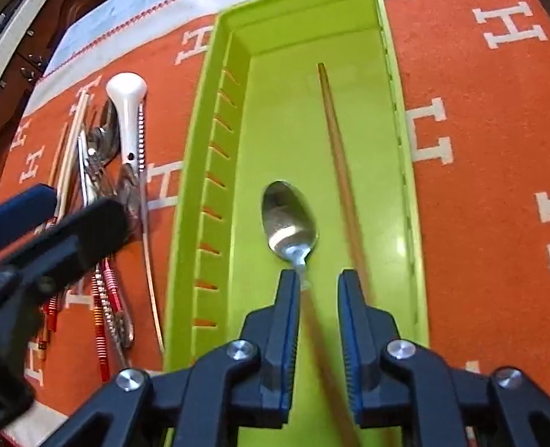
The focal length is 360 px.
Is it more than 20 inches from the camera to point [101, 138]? No.
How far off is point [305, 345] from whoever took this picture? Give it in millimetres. The camera is 178 millimetres from point [305, 345].
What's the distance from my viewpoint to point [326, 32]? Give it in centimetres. That's 23.2 centimetres.
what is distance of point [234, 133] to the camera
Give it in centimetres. Estimated at 23.0 centimetres.
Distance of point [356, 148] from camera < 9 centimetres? No.
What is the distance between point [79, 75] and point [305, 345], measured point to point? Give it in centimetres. Around 44.2 centimetres, point to point.
